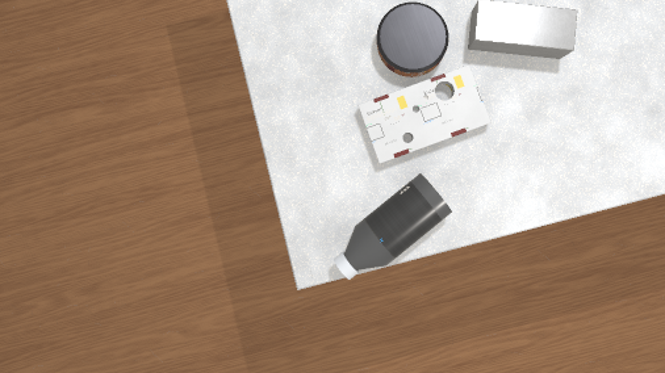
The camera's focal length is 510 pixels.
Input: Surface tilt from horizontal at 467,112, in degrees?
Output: 0 degrees
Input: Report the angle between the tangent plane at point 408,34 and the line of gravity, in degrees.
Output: 90 degrees
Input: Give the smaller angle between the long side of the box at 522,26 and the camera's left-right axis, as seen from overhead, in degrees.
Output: 6 degrees
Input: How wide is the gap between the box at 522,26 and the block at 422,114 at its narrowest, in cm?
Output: 2.3 cm
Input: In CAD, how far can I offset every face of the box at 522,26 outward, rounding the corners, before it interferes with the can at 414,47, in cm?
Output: 2.8 cm
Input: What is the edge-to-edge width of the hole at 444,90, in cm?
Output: 2.3 cm
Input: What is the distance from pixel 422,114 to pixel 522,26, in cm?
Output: 15.2 cm
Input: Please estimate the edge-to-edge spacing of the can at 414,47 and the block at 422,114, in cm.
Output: 0.9 cm
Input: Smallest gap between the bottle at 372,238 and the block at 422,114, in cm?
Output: 2.7 cm
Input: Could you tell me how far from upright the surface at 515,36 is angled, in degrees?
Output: 89 degrees
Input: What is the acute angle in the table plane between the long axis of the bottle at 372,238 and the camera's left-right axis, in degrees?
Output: 39 degrees
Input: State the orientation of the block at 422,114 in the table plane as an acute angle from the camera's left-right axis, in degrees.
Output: 20 degrees
